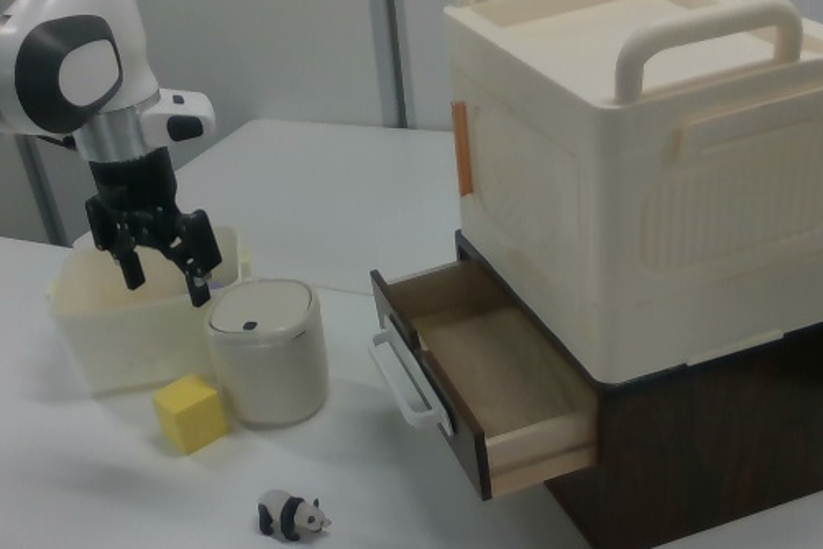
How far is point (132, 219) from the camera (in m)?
0.99
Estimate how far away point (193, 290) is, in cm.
99.8
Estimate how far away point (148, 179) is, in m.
0.93
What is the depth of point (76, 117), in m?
0.82
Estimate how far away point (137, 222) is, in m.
0.98
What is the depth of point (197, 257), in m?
0.96
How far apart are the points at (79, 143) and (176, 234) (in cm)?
12.9
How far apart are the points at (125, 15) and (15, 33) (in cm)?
11.2
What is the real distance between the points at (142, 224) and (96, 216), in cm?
6.4
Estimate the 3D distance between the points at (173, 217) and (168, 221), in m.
0.006
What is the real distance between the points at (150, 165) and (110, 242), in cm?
14.1
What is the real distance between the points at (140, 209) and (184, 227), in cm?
4.5
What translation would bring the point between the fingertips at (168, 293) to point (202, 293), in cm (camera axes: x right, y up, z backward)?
4.3, -0.2, 4.1
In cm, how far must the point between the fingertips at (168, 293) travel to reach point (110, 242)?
8.0
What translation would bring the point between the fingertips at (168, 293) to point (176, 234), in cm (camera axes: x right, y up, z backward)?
1.9, 5.5, 5.4
